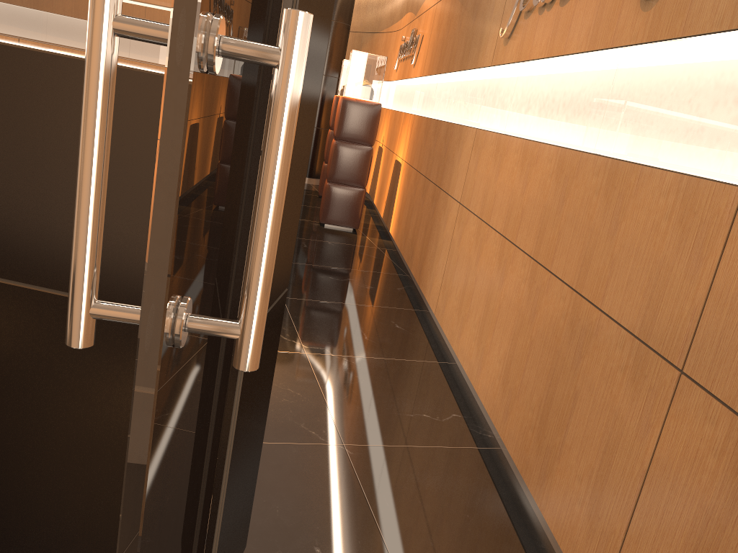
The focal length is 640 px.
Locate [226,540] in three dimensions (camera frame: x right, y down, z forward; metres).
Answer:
(-0.38, 0.70, 1.69)

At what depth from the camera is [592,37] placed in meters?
2.68

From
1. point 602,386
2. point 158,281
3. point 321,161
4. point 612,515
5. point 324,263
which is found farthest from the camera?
point 321,161

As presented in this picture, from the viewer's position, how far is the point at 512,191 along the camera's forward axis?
3367 millimetres

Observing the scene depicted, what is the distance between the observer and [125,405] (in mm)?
1506

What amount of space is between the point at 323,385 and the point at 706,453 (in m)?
2.11

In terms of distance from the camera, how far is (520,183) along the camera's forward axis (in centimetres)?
327

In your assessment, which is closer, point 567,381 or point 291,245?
point 291,245

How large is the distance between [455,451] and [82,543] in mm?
1792

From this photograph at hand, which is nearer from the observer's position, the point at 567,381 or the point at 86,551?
the point at 86,551

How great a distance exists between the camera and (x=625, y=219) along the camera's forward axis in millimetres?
2178

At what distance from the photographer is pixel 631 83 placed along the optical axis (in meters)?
2.29

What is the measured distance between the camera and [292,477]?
8.36 ft

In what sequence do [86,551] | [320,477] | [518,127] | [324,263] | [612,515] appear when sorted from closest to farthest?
[86,551] → [612,515] → [320,477] → [518,127] → [324,263]

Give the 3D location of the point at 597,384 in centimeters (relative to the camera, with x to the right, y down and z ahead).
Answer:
(78, 37, 219)

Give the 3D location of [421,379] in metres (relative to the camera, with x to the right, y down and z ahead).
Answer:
(0.30, 0.60, 3.72)

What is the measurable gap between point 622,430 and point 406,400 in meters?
1.56

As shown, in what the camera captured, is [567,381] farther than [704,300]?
Yes

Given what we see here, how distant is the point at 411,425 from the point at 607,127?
1.65m

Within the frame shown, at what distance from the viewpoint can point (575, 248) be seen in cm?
252

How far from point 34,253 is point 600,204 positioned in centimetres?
187

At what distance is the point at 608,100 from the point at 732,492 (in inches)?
59.9

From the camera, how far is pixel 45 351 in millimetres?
1493
